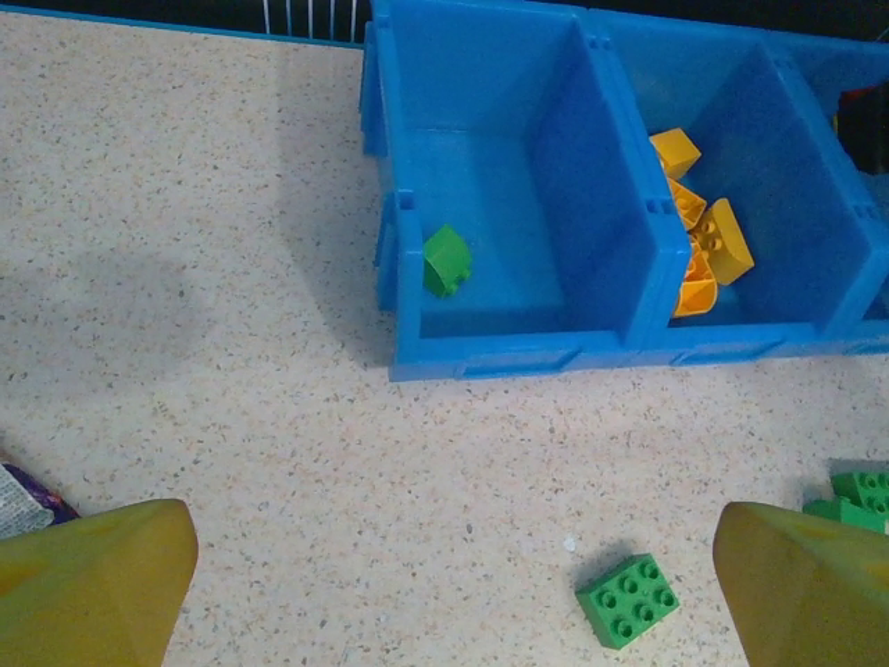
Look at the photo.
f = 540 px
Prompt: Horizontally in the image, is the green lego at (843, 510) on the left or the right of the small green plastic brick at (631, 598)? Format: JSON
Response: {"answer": "right"}

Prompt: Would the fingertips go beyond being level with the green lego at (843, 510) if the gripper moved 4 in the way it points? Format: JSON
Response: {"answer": false}

